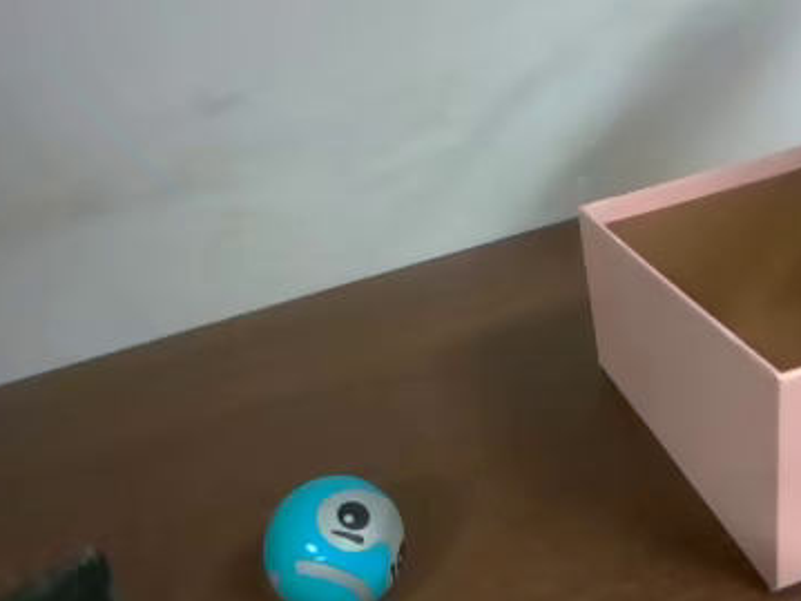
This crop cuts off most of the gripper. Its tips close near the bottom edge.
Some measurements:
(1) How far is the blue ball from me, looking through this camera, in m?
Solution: 0.288 m
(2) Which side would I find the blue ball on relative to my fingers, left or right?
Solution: left
